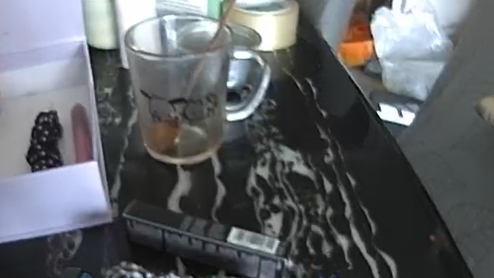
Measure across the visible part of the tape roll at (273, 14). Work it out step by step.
Physical size ≈ 8.9 cm
Edges: (229, 17), (297, 25)
Apparent size = √((297 - 229)² + (25 - 17)²) = 68 px
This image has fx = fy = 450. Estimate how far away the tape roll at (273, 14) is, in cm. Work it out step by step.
Depth = focal length × physical size / apparent size = 450 × 8.9 / 68 = 58.9 cm
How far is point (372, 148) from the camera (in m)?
0.40
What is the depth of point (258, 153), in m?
0.40
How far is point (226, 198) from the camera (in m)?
0.35
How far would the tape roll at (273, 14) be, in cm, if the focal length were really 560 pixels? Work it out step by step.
Depth = focal length × physical size / apparent size = 560 × 8.9 / 68 = 73.3 cm
